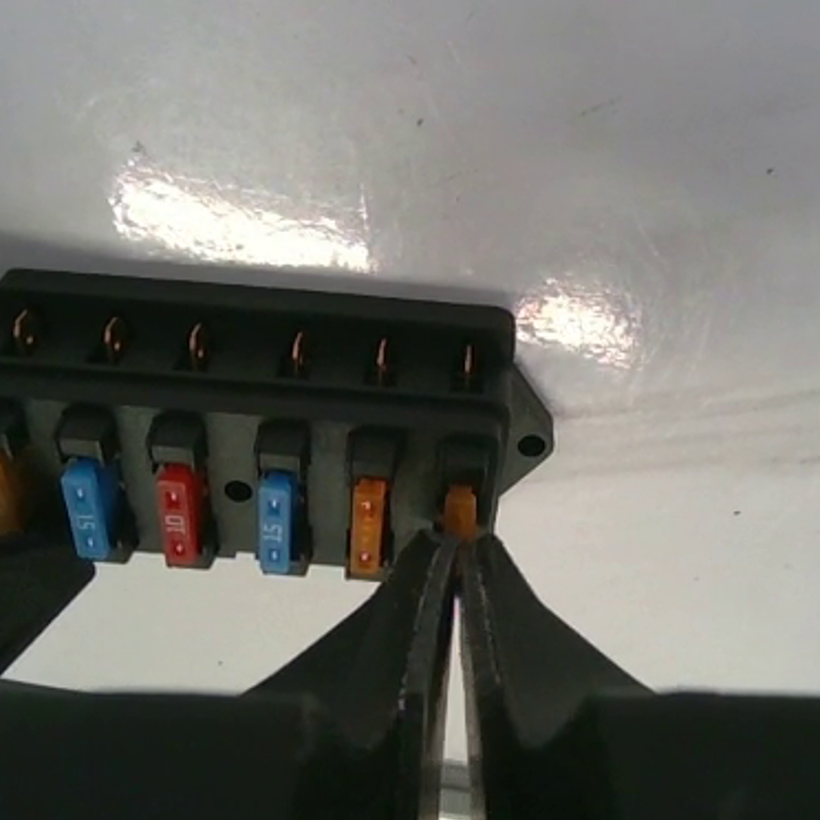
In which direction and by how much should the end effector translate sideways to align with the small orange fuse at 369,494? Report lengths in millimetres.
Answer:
left 12 millimetres
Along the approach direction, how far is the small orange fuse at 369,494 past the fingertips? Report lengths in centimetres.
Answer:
0.8 centimetres
